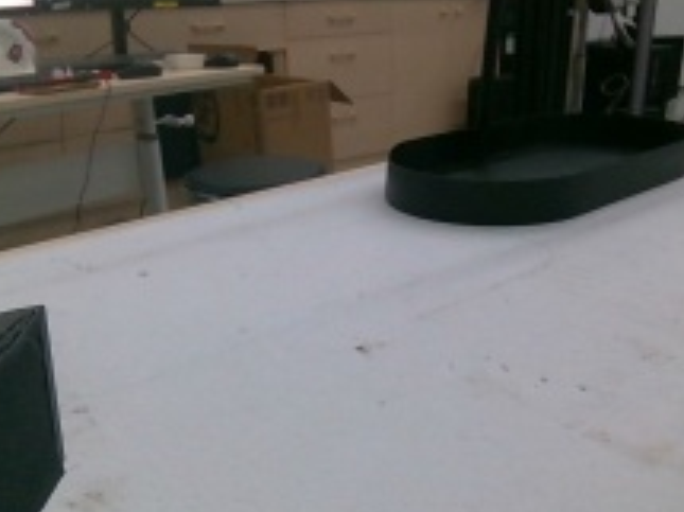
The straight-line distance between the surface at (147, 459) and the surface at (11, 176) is 191.1 cm.
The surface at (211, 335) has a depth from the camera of 31.0 cm.
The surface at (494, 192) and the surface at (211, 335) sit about 21.7 cm from each other.
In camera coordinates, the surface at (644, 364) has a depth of 27.8 cm.
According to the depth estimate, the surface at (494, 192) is 44.2 cm from the camera.
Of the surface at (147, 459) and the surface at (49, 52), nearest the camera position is the surface at (147, 459).
